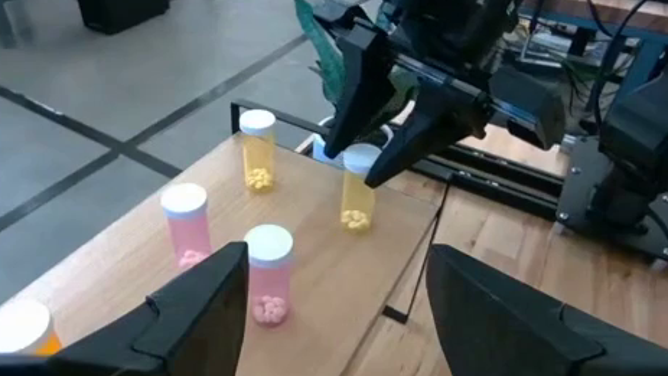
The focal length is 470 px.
Of the orange bottle at pixel <22, 330> and the yellow bottle at pixel <258, 150>, the camera is closer to the orange bottle.
The distance from the camera to the spot at pixel <420, 350> is 17.4 inches.
The depth of the spot at pixel <142, 127> is 86.6 inches.
The spot at pixel <85, 188> is at a depth of 72.3 inches.
